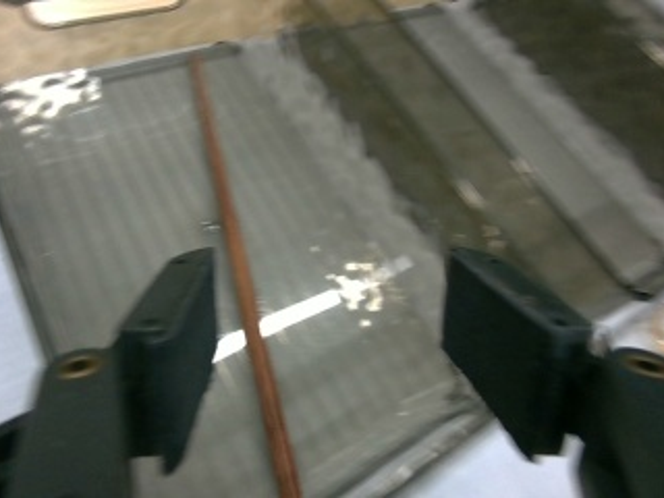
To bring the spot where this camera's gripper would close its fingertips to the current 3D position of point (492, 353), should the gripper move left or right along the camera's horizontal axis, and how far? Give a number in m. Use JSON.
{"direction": "right", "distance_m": 0.030}

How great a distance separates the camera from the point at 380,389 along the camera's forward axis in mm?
208

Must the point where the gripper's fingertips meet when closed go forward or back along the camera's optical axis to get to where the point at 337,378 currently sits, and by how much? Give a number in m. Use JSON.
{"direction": "forward", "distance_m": 0.091}

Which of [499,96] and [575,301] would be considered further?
[499,96]

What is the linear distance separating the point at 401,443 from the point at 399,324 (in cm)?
5.5

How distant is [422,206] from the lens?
21.1 cm

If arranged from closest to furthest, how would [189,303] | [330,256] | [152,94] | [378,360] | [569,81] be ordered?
1. [189,303]
2. [378,360]
3. [330,256]
4. [152,94]
5. [569,81]

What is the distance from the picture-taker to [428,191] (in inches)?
8.00

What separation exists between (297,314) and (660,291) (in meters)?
0.145

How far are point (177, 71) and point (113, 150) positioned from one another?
2.90 inches

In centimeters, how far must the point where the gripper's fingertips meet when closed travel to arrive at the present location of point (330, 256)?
12.1

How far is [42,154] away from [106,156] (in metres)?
0.031

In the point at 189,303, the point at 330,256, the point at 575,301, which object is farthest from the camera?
the point at 330,256

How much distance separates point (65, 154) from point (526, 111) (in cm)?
30.8

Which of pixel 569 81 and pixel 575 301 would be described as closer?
pixel 575 301

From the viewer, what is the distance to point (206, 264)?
90mm

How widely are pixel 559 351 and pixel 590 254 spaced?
12.6 centimetres

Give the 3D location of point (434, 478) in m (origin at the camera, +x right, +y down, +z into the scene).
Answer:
(0.044, 0.099, 0.198)

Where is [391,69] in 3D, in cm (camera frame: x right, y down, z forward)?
(3.0, -9.3, 23.6)

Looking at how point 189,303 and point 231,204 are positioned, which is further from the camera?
point 231,204

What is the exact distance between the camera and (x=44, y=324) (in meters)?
0.125

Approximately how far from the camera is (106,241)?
0.675 feet

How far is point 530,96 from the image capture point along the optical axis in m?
0.346

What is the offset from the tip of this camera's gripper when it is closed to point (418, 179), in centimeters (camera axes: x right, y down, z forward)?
(3.8, -3.9, 9.1)

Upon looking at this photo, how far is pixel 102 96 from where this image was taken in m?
0.248

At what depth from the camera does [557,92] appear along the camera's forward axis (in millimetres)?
331

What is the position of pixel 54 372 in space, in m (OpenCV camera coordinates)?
(-0.039, 0.017, 0.060)
